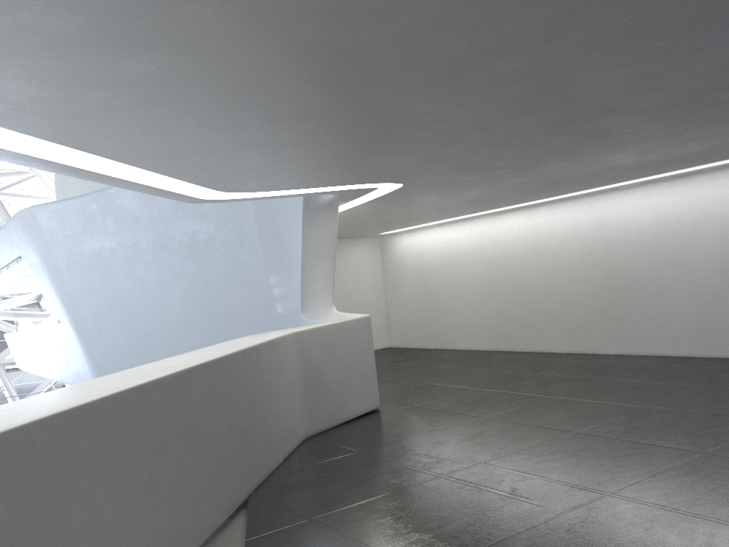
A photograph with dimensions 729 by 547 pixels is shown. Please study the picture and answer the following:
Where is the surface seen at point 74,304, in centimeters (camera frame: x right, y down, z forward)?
(-866, 94, 1949)

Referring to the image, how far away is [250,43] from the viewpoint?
3.98 m

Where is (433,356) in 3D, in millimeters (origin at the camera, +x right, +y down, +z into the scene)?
(1986, 2378, 18746)

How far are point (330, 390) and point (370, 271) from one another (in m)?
11.8

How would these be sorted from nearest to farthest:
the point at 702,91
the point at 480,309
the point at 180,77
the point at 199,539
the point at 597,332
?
the point at 180,77, the point at 199,539, the point at 702,91, the point at 597,332, the point at 480,309

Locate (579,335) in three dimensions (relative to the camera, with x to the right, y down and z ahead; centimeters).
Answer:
(533, 152, 1622)

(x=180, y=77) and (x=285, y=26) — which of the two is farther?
(x=180, y=77)

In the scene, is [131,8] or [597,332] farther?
[597,332]

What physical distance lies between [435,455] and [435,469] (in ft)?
2.00

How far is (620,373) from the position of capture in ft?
42.3

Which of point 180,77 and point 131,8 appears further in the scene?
point 180,77

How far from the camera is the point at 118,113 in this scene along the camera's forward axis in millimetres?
4960

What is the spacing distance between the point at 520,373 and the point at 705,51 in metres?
9.59

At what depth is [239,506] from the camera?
752cm

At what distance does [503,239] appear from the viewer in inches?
709

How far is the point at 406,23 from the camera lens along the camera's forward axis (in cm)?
403

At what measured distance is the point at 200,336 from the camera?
55.8 ft

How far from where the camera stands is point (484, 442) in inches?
346

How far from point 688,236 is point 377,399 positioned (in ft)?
24.7

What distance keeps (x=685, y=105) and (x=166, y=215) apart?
44.0 ft

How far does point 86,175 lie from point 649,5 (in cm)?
546

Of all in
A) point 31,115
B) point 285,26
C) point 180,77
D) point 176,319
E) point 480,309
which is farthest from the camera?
point 480,309

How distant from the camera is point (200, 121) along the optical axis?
544 centimetres
